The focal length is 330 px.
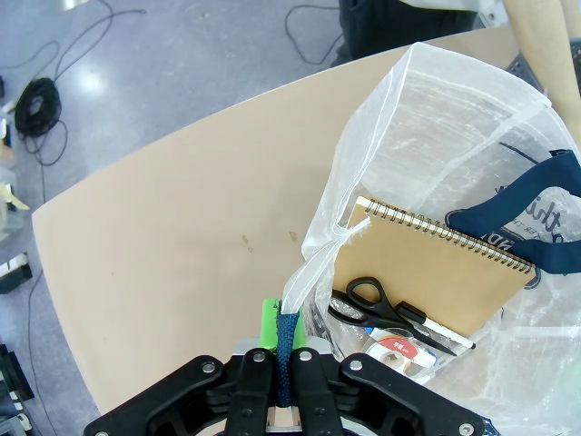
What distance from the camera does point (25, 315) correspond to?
53.61 inches

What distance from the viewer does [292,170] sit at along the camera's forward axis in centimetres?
40.0

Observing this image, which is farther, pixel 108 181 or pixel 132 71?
pixel 132 71

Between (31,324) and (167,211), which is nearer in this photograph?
(167,211)

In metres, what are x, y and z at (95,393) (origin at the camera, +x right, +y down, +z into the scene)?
(-0.274, 0.247, 0.383)

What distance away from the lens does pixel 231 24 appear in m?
1.376

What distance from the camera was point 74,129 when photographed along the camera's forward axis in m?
1.384

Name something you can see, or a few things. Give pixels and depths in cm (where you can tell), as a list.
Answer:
- tan spiral notebook [435, 262]
- tape roll [396, 350]: 29.8 cm

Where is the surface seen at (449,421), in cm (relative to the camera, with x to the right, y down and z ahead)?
(4.4, 5.2, 6.8)

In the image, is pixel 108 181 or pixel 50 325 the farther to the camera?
pixel 50 325

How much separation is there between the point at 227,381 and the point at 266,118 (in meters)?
0.361

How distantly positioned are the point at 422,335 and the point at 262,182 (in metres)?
0.252

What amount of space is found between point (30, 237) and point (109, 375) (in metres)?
1.499

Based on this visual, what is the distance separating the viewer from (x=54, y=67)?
4.692ft

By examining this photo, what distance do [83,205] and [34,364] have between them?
1.661m

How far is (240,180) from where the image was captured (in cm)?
40.1

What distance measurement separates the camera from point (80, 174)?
4.472 feet

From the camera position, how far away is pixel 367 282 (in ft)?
0.922
